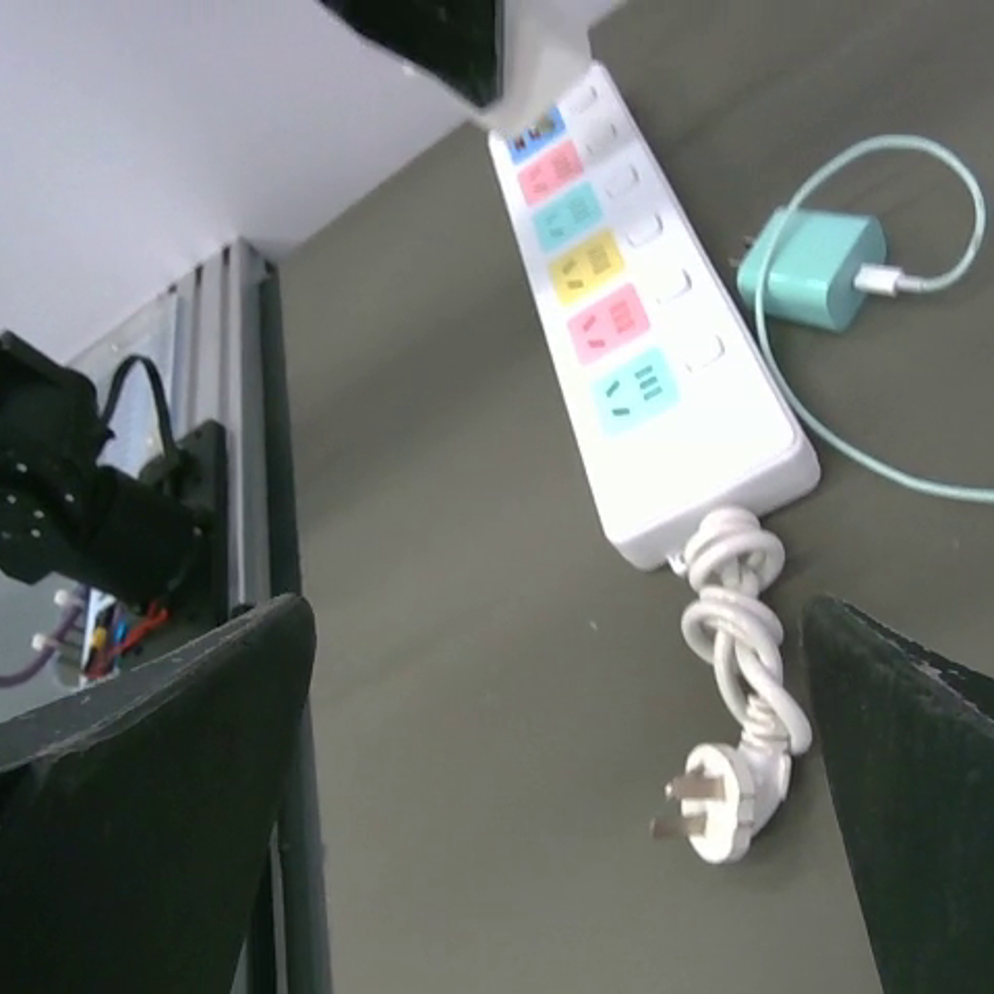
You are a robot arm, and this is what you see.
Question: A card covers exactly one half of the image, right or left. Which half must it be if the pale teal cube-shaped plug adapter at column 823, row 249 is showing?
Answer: left

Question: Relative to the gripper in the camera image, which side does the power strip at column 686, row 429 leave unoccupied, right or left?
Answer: left

